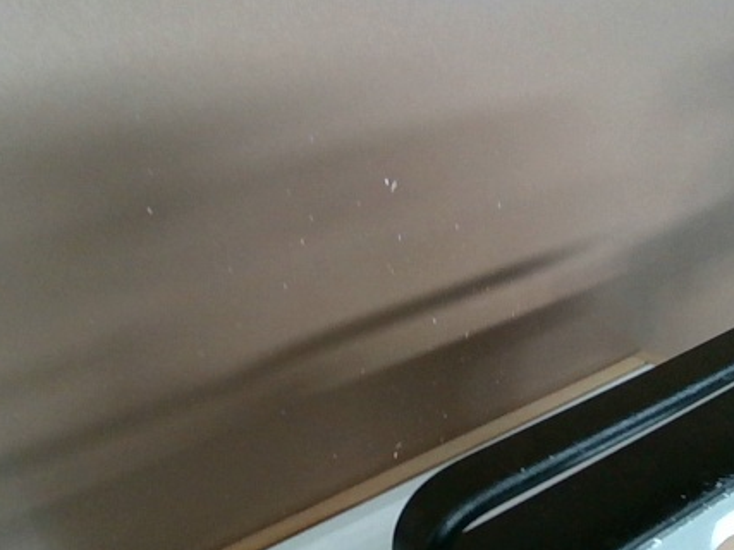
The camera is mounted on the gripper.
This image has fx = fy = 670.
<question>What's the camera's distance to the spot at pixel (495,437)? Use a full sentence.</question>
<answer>Looking through the camera, the spot at pixel (495,437) is about 365 millimetres away.</answer>
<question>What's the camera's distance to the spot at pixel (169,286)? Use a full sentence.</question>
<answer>Looking through the camera, the spot at pixel (169,286) is about 258 millimetres away.</answer>
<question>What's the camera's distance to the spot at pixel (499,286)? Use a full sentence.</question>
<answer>Looking through the camera, the spot at pixel (499,286) is about 343 millimetres away.</answer>
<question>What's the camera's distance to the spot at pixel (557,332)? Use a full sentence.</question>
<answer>Looking through the camera, the spot at pixel (557,332) is about 375 millimetres away.</answer>
